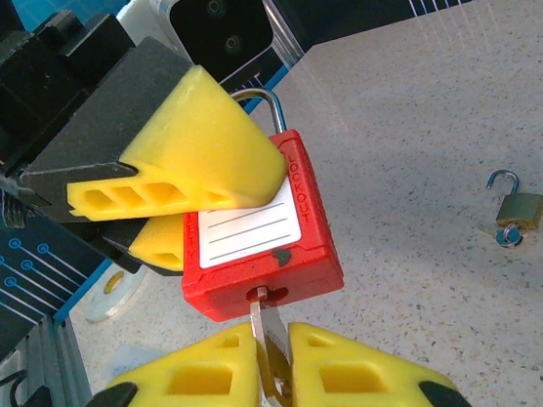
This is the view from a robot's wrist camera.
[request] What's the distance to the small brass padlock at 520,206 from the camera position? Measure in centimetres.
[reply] 26.6 centimetres
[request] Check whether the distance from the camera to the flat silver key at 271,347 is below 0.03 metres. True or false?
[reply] false
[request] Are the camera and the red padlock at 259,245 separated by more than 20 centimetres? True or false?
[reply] false
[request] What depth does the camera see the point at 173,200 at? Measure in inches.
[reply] 4.1 inches
